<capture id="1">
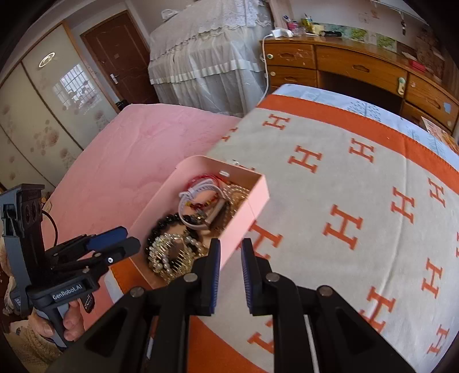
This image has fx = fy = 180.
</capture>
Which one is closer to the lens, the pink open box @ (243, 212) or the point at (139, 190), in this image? pink open box @ (243, 212)
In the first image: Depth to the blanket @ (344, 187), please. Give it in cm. 20.4
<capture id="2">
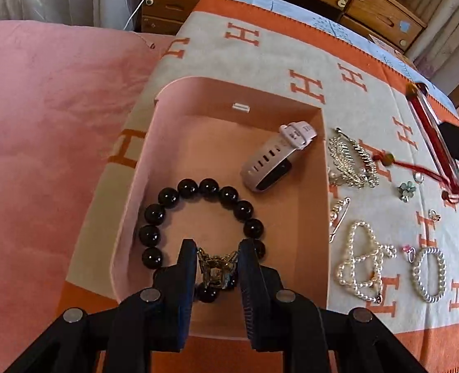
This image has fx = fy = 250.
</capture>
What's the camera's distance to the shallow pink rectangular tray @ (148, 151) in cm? 16.3
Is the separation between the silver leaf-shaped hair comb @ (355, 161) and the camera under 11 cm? no
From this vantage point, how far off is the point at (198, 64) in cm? 25.5
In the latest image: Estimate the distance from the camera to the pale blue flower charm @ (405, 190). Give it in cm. 24.4
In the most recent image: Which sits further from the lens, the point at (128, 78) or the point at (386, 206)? point at (128, 78)
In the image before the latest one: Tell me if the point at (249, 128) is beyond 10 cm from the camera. yes
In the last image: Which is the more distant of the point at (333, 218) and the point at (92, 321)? point at (333, 218)
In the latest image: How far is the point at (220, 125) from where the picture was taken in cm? 22.2
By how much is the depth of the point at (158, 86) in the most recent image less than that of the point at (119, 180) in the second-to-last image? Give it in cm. 40.6
